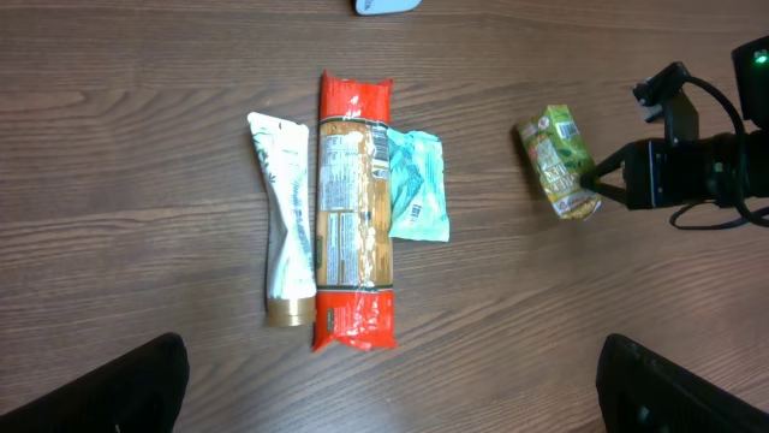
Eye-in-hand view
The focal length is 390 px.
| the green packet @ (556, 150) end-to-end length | 0.140m. |
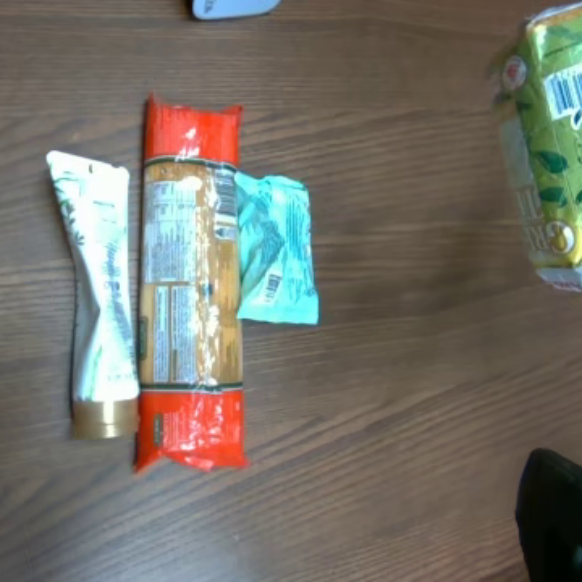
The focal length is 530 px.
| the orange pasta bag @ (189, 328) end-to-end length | 0.286m. |
